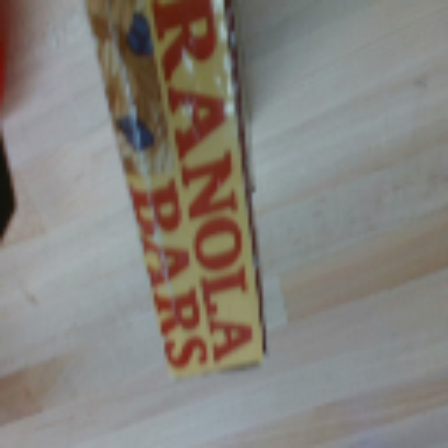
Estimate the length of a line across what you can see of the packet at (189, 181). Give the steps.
Actual size ≈ 3.4 cm
Endpoints: (132, 188), (250, 175)
Apparent size = √((250 − 132)² + (188 − 175)²) = 119 px
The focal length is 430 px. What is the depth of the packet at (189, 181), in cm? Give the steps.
Depth = focal length × actual size ÷ apparent size = 430 × 3.4 ÷ 119 = 12.3 cm
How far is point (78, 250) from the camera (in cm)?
28.3
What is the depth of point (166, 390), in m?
0.333
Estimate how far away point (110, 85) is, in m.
0.111
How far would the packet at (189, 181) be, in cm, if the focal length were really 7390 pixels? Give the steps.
Depth = focal length × actual size ÷ apparent size = 7390 × 3.4 ÷ 119 = 211.1 cm
